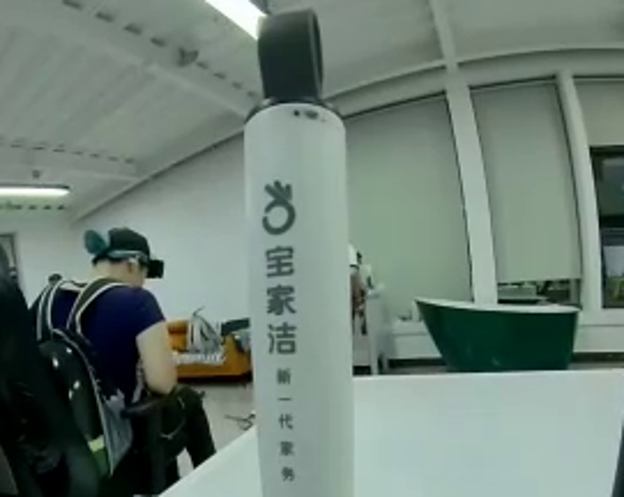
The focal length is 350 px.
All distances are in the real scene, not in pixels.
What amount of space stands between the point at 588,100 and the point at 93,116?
434.6 centimetres

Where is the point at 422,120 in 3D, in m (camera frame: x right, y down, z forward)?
(0.982, -1.203, 3.230)

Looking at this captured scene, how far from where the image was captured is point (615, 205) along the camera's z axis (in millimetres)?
2536

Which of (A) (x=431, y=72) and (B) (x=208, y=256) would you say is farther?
(B) (x=208, y=256)

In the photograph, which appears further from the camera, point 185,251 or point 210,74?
point 185,251

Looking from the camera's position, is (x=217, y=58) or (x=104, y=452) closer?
(x=104, y=452)

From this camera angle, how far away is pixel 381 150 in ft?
11.042

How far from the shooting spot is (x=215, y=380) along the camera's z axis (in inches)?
132.34

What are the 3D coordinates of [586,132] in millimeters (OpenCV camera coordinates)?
(2241, -1141, 2601)

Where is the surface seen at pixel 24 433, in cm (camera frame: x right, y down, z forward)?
(-70.2, 37.9, 60.8)

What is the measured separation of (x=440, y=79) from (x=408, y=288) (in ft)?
6.356

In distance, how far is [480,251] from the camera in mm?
2869

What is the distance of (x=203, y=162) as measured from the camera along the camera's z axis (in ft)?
13.613

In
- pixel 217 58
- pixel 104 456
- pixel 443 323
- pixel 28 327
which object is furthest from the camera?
pixel 217 58

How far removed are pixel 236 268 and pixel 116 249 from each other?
2.874m

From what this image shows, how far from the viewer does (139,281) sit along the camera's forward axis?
1.108 m

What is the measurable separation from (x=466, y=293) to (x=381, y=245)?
895mm

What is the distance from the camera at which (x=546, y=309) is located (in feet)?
6.958

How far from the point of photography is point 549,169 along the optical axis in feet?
9.056

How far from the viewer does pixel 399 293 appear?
3.193 meters

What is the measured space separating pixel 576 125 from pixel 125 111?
155.30 inches

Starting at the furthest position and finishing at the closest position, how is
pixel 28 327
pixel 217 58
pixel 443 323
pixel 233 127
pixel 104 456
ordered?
pixel 233 127
pixel 217 58
pixel 443 323
pixel 104 456
pixel 28 327

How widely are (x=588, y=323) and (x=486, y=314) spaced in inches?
44.74
